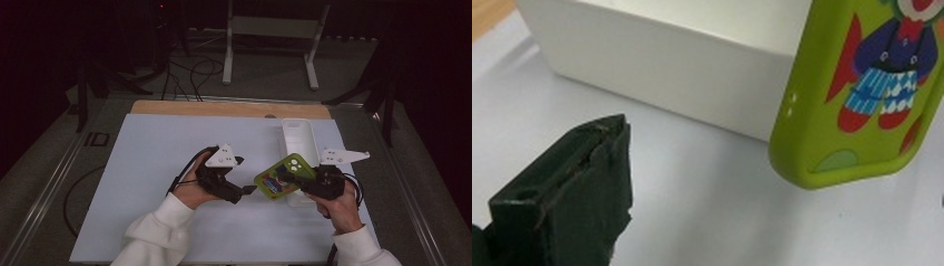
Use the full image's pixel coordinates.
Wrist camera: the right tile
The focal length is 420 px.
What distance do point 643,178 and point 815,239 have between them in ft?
0.415

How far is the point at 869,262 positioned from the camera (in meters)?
0.253

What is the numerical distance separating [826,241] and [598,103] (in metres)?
0.211

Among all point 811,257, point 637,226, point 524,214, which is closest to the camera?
point 524,214

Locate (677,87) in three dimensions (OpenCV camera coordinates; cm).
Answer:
(-2.1, -3.3, 30.9)

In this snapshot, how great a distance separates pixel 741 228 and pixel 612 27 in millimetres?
160

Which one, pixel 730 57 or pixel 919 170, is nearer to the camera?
pixel 730 57

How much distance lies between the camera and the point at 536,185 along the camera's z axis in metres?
0.072

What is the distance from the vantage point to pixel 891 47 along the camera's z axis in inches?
5.04

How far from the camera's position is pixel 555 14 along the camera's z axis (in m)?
0.307

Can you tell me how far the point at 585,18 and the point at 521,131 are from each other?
10.8 cm

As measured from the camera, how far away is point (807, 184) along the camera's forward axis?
136 mm

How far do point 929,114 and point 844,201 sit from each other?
13.4 centimetres

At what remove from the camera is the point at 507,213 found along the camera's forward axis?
6.7cm

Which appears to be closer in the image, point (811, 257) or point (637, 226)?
point (811, 257)

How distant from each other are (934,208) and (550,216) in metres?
0.275

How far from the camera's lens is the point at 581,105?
1.165 ft

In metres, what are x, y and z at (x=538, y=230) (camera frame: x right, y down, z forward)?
(-0.026, 0.015, 0.068)

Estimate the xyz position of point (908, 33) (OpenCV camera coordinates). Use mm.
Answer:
(65, -32, 130)

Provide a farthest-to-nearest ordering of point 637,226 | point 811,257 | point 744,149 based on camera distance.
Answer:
point 744,149, point 637,226, point 811,257

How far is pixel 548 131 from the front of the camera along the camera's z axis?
0.339 m

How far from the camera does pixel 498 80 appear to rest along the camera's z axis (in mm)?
380
